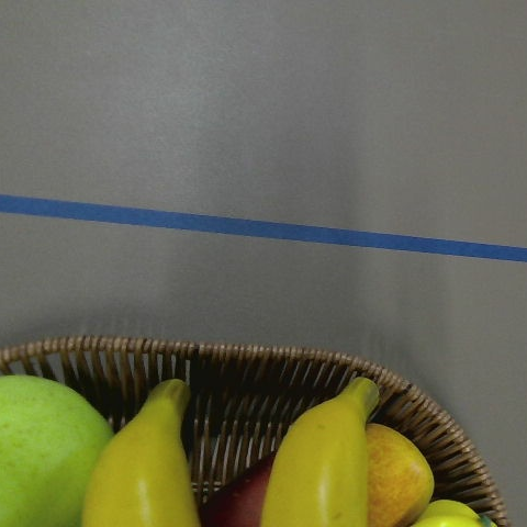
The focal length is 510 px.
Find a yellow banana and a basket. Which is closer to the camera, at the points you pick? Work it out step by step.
Yellow banana: pixel (317, 485), depth ≈ 17.4 cm
Basket: pixel (251, 390), depth ≈ 25.3 cm
Depths: 17.4 < 25.3
Closer: yellow banana
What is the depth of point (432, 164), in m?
0.338
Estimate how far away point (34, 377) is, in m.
0.222
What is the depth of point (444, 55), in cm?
36.2
